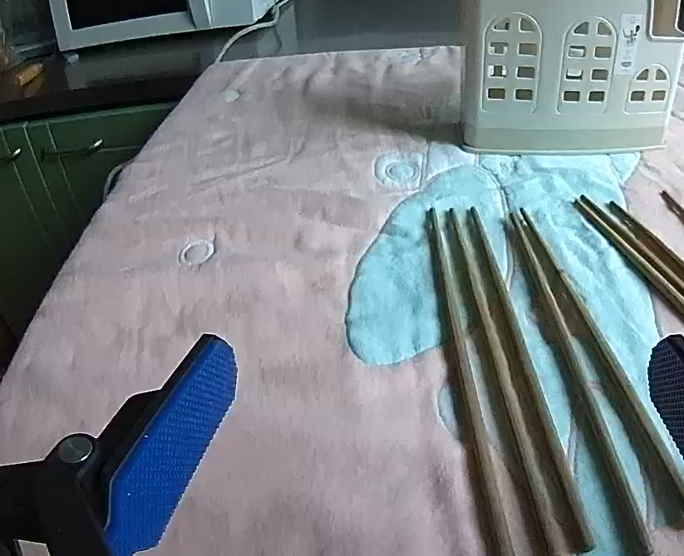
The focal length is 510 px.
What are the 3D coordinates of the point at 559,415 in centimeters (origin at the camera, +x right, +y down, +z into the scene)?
(10.2, 7.0, 22.8)

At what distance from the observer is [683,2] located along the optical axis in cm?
89.3

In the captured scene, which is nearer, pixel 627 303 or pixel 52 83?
pixel 627 303

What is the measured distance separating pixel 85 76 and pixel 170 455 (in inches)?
33.51

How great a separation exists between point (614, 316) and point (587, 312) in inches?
0.78

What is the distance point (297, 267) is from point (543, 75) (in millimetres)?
235

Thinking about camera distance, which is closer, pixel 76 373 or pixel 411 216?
pixel 76 373

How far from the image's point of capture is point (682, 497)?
17.7 centimetres

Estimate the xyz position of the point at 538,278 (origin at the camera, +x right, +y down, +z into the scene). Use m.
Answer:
(0.115, 0.002, 0.289)

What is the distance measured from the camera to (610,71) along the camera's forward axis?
0.338 metres

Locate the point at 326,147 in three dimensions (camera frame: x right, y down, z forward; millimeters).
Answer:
(-15, -111, 433)

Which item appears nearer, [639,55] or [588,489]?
[588,489]

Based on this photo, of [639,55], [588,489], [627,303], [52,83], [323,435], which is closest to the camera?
[588,489]

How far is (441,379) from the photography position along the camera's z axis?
9.97 inches

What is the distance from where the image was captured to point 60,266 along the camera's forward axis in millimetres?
968

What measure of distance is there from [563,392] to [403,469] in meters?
0.089

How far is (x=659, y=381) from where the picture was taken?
98mm

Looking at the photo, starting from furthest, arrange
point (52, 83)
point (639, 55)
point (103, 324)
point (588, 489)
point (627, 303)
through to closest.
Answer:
point (52, 83) > point (639, 55) > point (103, 324) > point (627, 303) > point (588, 489)

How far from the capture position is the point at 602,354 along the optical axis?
0.244 m

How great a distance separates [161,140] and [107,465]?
45.8 centimetres

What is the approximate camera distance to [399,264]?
1.038 feet

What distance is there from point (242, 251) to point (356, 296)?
0.090 m

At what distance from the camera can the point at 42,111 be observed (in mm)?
737
